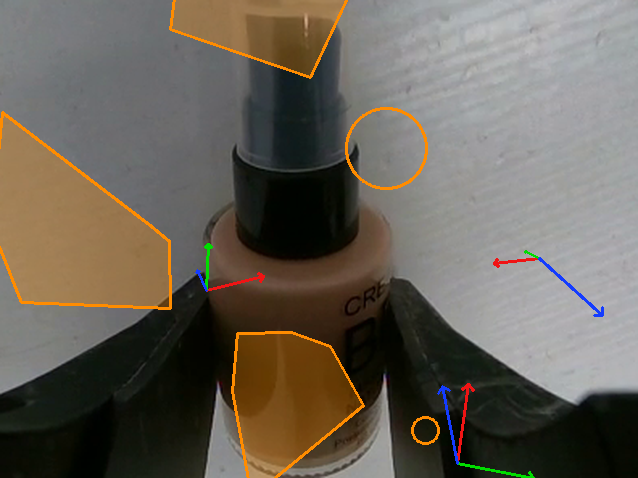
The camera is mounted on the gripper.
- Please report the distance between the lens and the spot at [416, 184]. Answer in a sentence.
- The distance from the camera to the spot at [416, 184] is 0.140 m.
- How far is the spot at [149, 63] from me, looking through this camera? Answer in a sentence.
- The camera sees the spot at [149, 63] at a depth of 0.123 m.
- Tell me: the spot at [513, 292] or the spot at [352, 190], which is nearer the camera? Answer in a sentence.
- Looking at the spot at [513, 292] and the spot at [352, 190], what sits nearer the lens is the spot at [352, 190].
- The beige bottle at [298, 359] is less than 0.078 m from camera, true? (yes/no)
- No
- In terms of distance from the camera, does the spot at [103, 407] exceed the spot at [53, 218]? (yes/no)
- No
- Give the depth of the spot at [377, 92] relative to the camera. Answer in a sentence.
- Measured from the camera, the spot at [377, 92] is 0.129 m away.
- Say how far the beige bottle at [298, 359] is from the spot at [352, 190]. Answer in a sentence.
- Measured point to point, the beige bottle at [298, 359] and the spot at [352, 190] are 0.032 m apart.
